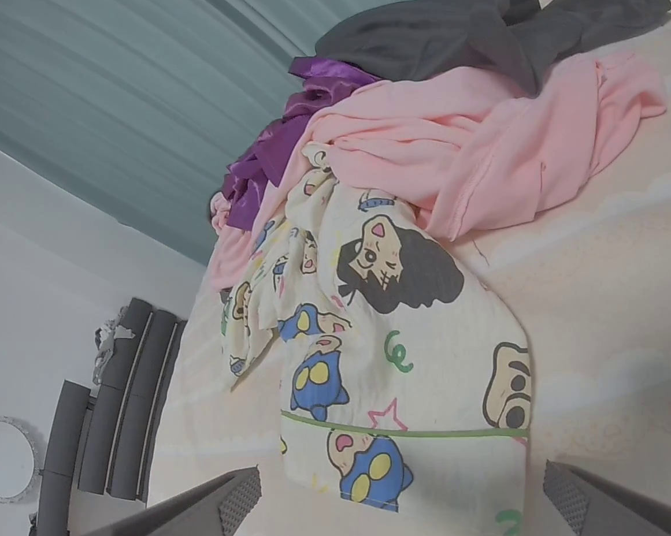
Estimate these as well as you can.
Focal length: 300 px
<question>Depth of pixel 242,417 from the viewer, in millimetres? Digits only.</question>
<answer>249</answer>
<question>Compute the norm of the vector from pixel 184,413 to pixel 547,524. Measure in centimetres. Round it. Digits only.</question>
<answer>47</answer>
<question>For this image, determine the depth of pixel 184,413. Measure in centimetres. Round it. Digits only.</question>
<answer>40</answer>
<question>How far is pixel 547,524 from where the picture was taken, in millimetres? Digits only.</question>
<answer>60</answer>
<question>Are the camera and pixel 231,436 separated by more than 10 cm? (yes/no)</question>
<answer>Yes.</answer>
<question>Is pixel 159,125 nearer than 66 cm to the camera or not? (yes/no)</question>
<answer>No.</answer>
